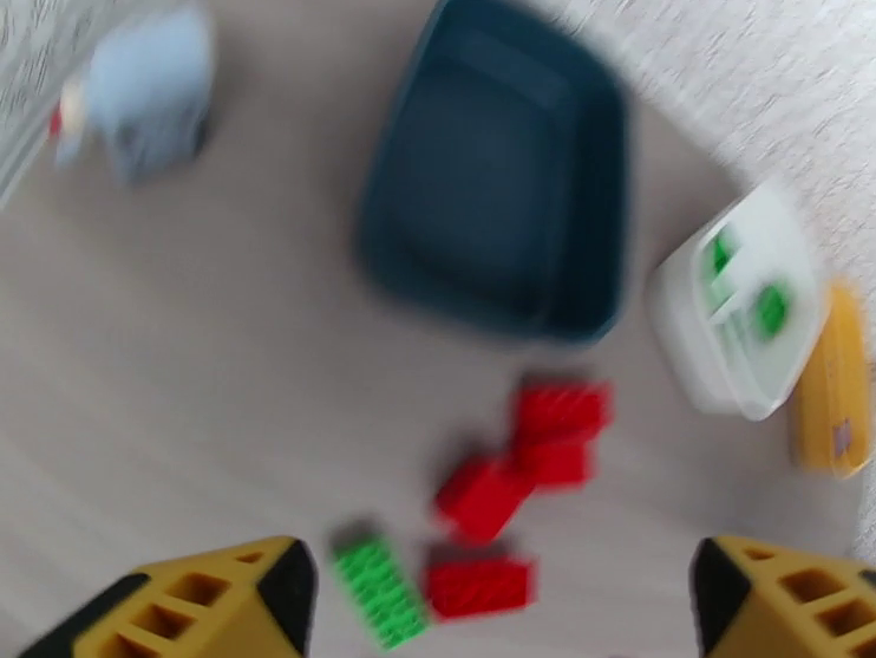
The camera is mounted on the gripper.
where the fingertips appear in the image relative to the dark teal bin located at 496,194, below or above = below
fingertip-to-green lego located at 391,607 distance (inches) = 7.2
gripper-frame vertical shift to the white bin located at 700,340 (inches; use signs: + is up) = -3.2
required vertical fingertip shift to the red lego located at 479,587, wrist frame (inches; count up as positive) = -6.5
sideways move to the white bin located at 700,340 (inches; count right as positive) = 6.4
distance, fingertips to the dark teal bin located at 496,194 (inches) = 11.2
